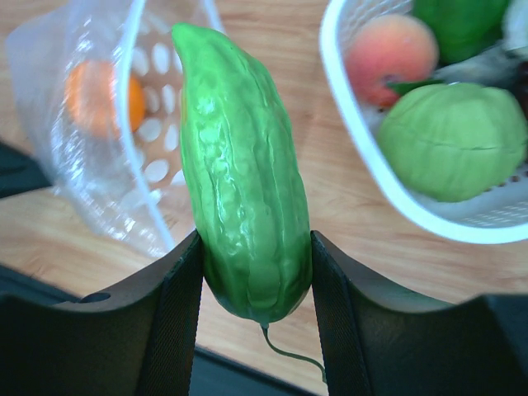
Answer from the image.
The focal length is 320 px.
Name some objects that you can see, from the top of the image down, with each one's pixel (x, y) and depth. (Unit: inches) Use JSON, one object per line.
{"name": "green bell pepper", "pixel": [461, 29], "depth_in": 9.9}
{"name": "pink peach", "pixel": [388, 48], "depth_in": 9.9}
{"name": "green cabbage", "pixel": [456, 142], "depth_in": 8.2}
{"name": "white plastic basket", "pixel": [500, 214], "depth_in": 9.4}

